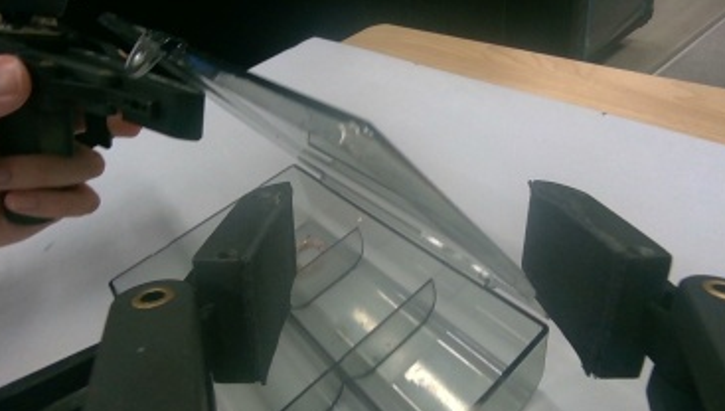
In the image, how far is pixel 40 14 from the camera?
0.239 metres

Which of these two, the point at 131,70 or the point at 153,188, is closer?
the point at 131,70

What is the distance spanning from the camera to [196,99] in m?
0.209

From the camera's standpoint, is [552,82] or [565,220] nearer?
[565,220]

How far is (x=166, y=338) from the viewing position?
0.062m

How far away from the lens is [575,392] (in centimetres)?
17.2

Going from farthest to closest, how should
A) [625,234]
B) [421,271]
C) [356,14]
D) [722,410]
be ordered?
1. [356,14]
2. [421,271]
3. [625,234]
4. [722,410]

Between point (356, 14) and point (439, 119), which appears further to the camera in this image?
point (356, 14)

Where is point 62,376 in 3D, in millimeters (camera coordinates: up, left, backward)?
(-26, 46, -67)

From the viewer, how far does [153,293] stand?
73 mm

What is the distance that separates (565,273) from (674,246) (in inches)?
6.94

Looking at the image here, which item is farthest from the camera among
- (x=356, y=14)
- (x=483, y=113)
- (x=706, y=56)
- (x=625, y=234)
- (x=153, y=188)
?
(x=706, y=56)

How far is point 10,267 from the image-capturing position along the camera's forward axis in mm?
348

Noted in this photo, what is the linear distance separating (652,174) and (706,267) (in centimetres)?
7.3

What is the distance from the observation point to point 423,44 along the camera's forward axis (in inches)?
20.81

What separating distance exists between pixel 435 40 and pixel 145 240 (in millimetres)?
394

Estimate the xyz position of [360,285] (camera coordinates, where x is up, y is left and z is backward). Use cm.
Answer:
(-4.5, 0.1, -24.3)

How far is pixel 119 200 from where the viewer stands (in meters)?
0.384

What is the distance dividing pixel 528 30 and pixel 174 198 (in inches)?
55.19

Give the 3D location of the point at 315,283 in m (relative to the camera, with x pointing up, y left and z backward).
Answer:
(-0.046, 0.027, -0.252)

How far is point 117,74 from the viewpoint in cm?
21.4

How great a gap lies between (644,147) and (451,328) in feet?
0.594
